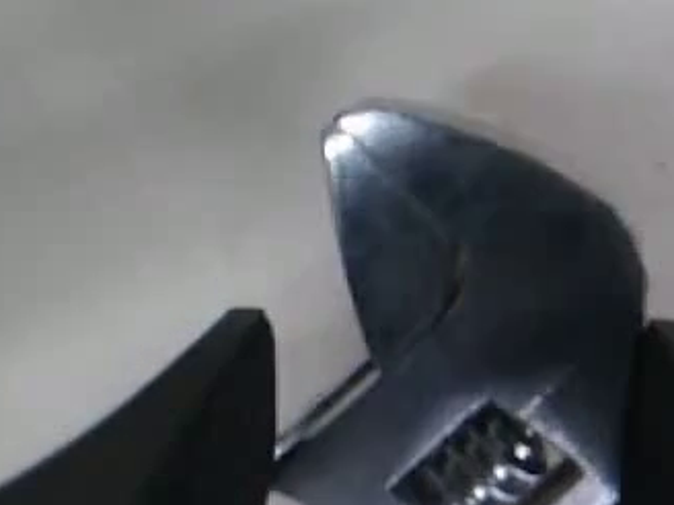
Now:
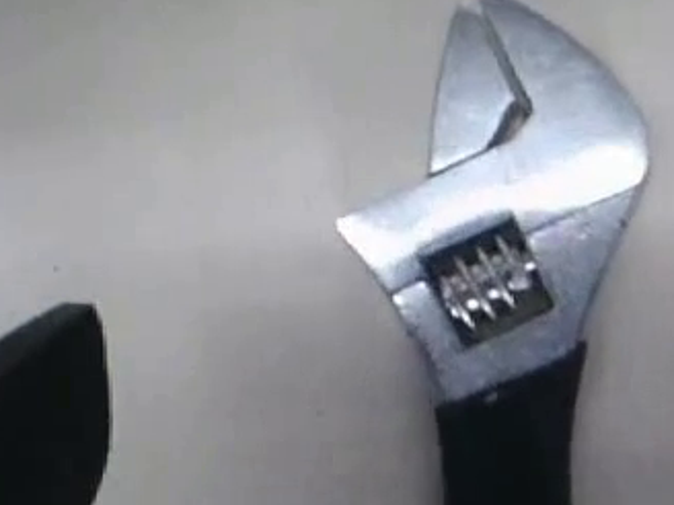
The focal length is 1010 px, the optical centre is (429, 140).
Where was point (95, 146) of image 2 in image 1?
hidden
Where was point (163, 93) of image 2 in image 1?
[483, 90]
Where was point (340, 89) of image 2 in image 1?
out of view
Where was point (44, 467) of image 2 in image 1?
on the gripper
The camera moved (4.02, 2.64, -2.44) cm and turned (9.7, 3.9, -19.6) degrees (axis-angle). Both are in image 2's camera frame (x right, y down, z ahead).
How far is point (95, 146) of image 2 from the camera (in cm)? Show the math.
Same point in image 1: hidden, so can't triangulate
Estimated depth ~ 17.0 cm
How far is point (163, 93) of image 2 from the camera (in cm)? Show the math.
Same point in image 1: (483, 90)
Lens distortion: small
With the camera's turn undone = (483, 90) rotated by (-9.7, -3.9, 19.6) degrees = (400, 268)
Disparity in x = 400 - 163 = 237 px
Pixels from centre = 400 - 429 = -29 px
Depth = (focal length * move right - pixels from centre * move ahead) / disparity = (1010 * 4.02 - (-29) * (-2.44)) / 237 = (4060.2 - 70.76) / 237 = 3989.44 / 237 = 16.8 cm
